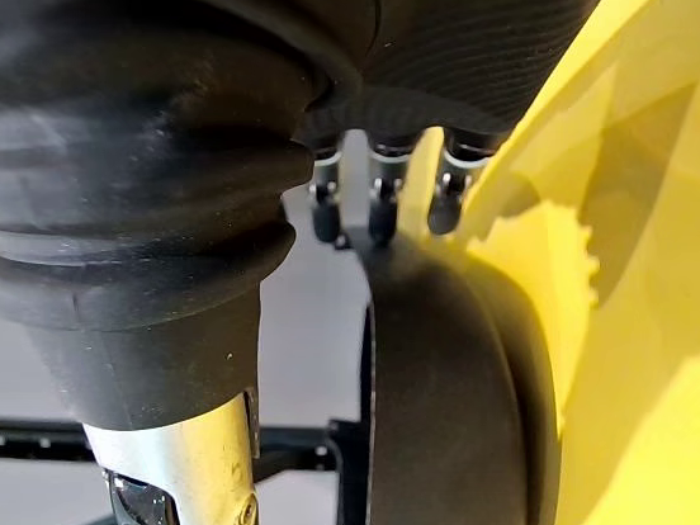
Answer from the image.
what's the real distance the spot at pixel (381, 245) to the spot at pixel (515, 53)
Answer:
approx. 10.4 cm
I'd like the distance from the camera to the spot at pixel (687, 278).
Answer:
approx. 11.3 cm
Guess how far the spot at pixel (486, 312) is from the lens.
Answer:
approx. 16.7 cm
